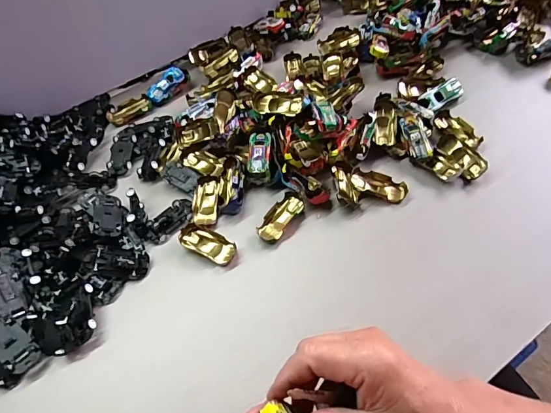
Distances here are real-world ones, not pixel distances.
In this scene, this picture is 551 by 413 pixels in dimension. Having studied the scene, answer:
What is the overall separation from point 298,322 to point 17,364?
263 mm

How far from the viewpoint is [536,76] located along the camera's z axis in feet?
1.733

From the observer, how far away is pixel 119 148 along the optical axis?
1.719 ft

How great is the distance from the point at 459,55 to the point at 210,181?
412 mm

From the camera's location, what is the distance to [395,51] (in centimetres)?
59.4

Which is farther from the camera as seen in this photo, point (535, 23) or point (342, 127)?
point (535, 23)

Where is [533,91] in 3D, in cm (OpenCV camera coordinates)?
(34.7, -15.5, 52.9)

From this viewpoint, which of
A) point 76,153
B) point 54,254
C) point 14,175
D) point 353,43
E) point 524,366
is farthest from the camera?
point 524,366

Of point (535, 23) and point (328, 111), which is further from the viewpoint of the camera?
point (535, 23)

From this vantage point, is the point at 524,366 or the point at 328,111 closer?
the point at 328,111

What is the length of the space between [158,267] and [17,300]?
0.460 ft

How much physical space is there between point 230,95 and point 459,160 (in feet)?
0.976

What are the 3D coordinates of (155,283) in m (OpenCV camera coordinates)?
(-0.126, 0.082, 0.421)

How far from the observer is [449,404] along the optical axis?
0.224m

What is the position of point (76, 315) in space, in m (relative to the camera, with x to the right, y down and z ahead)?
(-0.191, 0.106, 0.386)

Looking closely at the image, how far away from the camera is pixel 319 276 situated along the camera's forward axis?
0.415m

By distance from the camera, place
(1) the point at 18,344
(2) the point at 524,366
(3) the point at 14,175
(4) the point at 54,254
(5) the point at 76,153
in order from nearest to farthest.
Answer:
(1) the point at 18,344 → (4) the point at 54,254 → (3) the point at 14,175 → (5) the point at 76,153 → (2) the point at 524,366

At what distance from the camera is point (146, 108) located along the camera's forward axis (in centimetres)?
58.2

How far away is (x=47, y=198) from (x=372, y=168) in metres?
0.386

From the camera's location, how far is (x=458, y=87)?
518 millimetres

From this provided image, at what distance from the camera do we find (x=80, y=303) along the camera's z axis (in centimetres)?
39.5

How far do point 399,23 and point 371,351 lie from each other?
0.499 metres

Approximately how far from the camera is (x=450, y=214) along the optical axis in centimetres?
43.4
